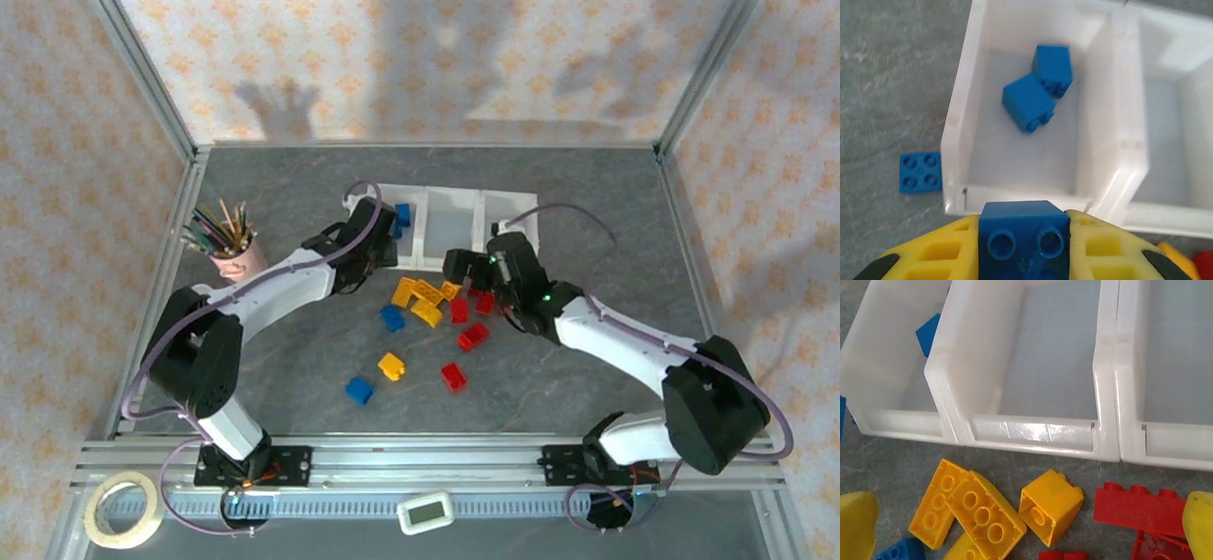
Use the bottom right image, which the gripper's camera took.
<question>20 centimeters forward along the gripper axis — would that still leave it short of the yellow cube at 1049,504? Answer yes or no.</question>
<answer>No.</answer>
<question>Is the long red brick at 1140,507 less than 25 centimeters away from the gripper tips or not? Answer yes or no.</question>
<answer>Yes.</answer>
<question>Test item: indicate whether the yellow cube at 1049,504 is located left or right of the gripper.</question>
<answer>Right, judging by the image.</answer>
